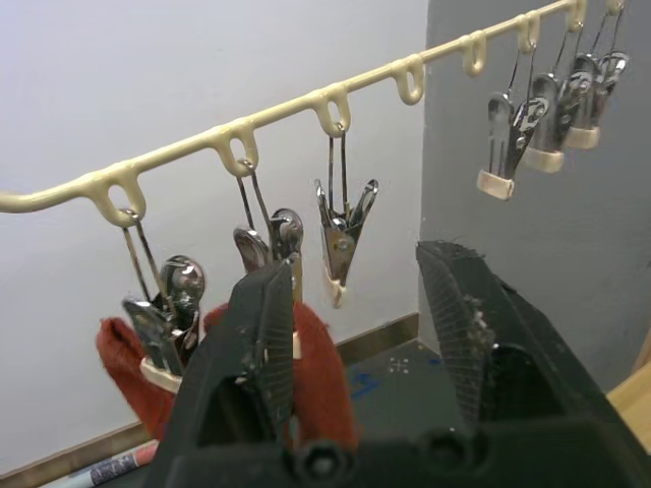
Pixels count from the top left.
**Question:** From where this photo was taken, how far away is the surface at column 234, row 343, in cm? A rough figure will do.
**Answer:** Roughly 7 cm.

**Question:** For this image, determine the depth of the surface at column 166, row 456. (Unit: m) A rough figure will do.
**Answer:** Roughly 0.06 m.

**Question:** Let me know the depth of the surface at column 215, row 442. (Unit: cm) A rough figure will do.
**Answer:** Roughly 7 cm.

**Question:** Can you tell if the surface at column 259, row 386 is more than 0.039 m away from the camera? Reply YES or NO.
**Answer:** YES.

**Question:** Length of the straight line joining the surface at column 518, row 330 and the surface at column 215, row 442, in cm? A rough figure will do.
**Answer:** Roughly 5 cm.

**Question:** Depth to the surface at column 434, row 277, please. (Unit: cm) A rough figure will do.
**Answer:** Roughly 9 cm.

